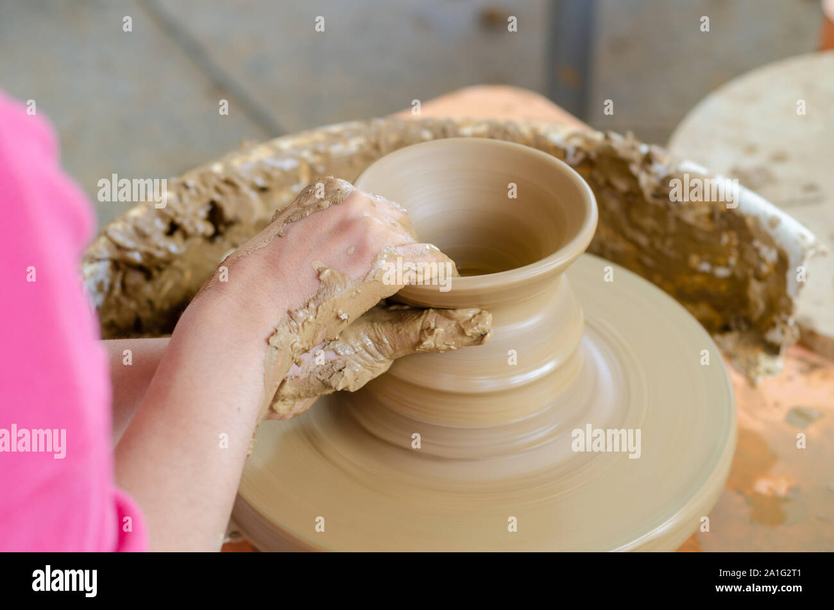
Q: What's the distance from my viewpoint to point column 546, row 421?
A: 71.6 cm
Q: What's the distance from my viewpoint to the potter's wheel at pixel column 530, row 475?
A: 69.9 cm
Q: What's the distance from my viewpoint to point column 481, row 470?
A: 70.1 cm
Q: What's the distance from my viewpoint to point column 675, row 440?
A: 72.2 cm
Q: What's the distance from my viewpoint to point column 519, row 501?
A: 68.4 cm
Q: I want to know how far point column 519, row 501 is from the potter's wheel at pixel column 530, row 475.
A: 2.1 cm
